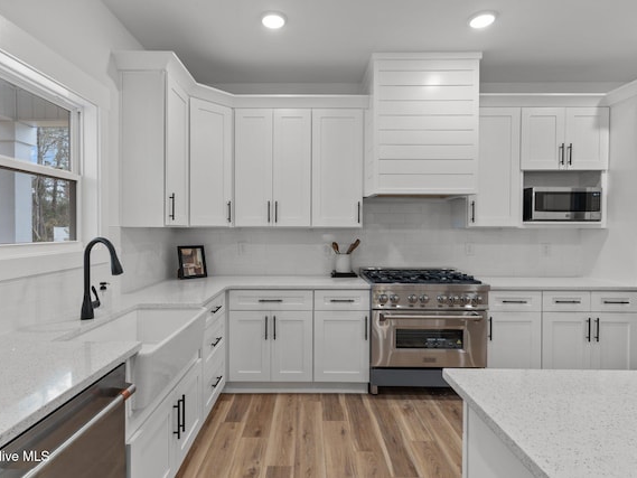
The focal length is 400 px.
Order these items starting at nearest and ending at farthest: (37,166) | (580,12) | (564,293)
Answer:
(37,166), (580,12), (564,293)

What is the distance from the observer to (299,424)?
105 inches

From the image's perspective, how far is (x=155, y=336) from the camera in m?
2.32

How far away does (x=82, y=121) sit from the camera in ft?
7.71

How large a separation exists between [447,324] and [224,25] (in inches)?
108

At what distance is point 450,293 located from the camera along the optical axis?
3.15m

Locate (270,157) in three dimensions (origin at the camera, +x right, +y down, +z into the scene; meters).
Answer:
(-0.42, -0.70, 3.40)

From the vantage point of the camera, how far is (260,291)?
10.4 feet

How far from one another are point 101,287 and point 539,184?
370cm

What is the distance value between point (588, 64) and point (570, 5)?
112 centimetres

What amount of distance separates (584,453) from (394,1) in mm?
2560

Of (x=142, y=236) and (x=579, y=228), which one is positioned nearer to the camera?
(x=142, y=236)

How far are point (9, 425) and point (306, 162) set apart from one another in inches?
113

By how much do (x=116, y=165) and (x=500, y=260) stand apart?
3.39 m

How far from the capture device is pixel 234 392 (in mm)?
3182

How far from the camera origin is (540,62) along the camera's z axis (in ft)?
11.1

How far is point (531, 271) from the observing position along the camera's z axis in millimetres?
3823

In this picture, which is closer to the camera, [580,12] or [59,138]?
[59,138]

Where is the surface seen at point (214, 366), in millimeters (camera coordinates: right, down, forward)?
(-732, 895, 2752)

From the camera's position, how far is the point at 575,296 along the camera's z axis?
10.7ft

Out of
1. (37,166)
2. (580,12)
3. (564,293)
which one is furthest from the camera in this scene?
(564,293)

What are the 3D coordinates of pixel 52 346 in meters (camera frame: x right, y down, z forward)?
(-0.94, 0.38, 1.37)

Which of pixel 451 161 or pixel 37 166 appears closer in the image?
pixel 37 166
